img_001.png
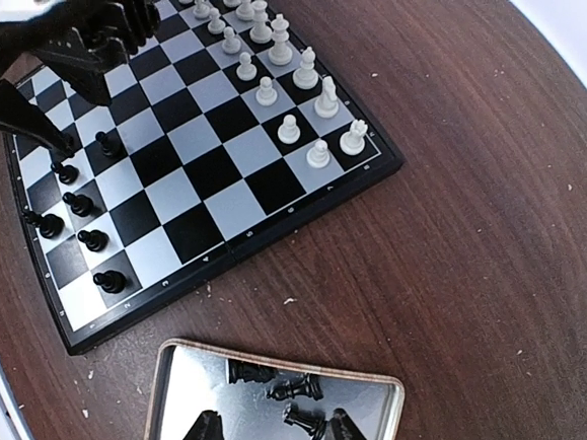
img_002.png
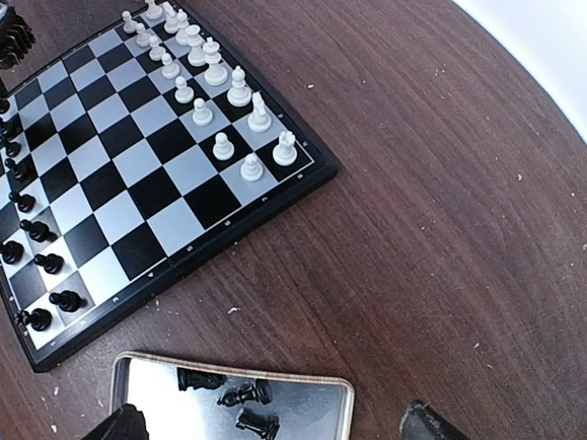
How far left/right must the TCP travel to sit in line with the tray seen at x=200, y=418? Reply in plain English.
5.0 centimeters left.

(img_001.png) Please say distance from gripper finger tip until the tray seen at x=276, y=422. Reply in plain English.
About 14.0 centimeters from the tray seen at x=276, y=422.

